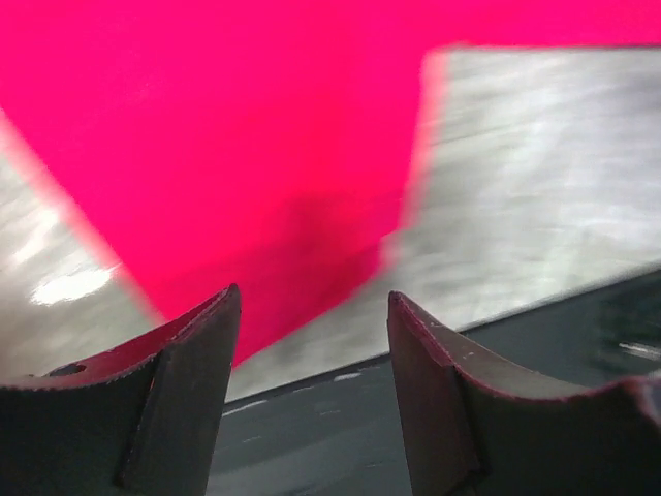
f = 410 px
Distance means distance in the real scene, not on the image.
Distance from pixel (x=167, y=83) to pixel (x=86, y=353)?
Looks like 12.3 cm.

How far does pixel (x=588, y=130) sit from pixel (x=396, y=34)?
My estimate is 14.0 cm.

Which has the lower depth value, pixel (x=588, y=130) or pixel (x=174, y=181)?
It's pixel (x=174, y=181).

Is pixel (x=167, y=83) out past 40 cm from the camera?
no

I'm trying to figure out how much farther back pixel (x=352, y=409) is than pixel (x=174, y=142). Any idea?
Depth difference is 5.5 cm.

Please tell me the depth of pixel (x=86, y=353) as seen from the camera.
Roughly 17.9 cm.

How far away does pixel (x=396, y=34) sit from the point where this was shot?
The depth is 19.2 cm.

